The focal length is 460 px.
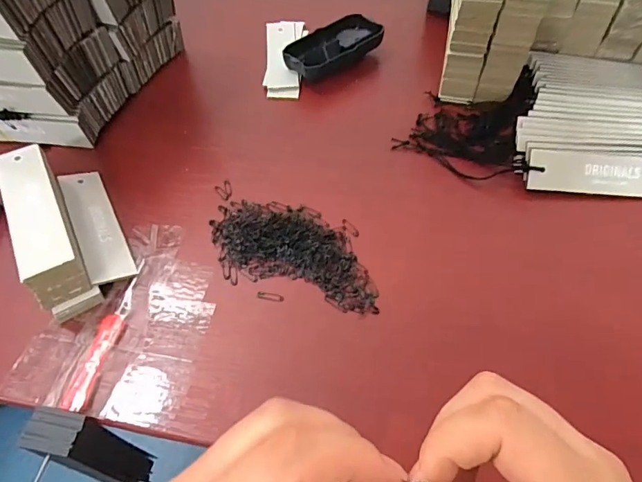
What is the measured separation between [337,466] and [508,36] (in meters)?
0.379

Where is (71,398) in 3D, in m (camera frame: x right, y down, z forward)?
(-0.154, 0.097, 0.283)

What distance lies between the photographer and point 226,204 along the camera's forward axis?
0.378m

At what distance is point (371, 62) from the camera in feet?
1.683

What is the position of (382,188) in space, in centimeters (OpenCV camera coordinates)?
(5.1, -4.4, 38.6)

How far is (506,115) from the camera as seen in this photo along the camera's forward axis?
413 millimetres

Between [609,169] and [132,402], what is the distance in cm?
39.2

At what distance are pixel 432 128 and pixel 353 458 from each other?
0.339m

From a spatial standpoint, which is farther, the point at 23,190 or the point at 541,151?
the point at 541,151

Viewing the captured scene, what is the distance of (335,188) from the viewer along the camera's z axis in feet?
1.266

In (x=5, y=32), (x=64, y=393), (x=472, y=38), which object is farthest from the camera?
(x=472, y=38)

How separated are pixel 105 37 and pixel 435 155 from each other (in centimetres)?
31.4

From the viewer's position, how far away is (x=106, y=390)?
0.947 feet

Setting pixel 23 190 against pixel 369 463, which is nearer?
pixel 369 463

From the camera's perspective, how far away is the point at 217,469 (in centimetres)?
15.2

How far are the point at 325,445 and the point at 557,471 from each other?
72mm

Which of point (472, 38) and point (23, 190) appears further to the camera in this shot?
point (472, 38)

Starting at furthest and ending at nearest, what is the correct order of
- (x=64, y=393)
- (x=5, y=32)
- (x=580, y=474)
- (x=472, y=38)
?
1. (x=472, y=38)
2. (x=5, y=32)
3. (x=64, y=393)
4. (x=580, y=474)

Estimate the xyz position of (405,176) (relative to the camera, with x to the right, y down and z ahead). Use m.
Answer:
(0.072, -0.055, 0.392)

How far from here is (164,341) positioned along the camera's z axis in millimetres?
308

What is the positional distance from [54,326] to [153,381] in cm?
8.6

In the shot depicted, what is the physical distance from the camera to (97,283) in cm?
32.1

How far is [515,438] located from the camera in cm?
14.6
